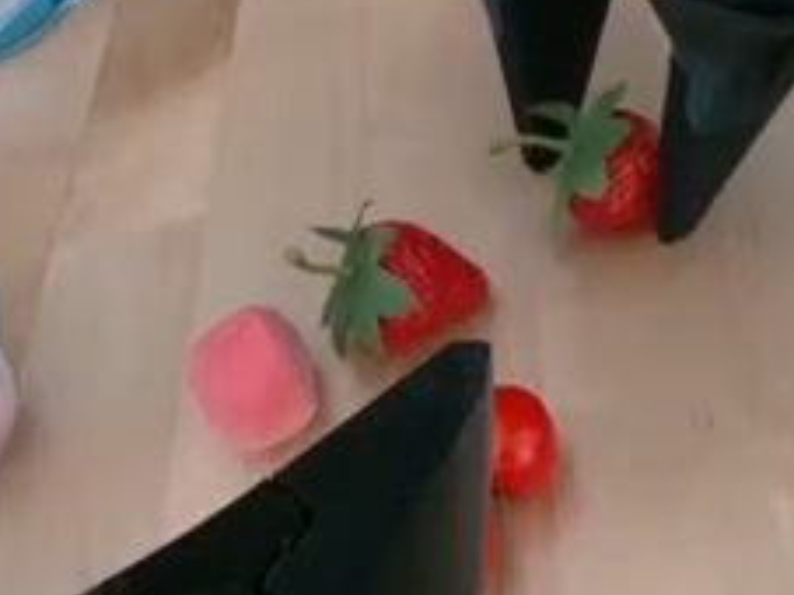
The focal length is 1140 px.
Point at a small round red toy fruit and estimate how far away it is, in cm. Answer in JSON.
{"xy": [526, 446], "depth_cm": 24.0}
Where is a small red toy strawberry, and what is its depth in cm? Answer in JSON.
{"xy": [610, 141], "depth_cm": 28.6}
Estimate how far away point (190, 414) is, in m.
0.28
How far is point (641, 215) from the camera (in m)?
0.29
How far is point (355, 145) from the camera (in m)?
0.34
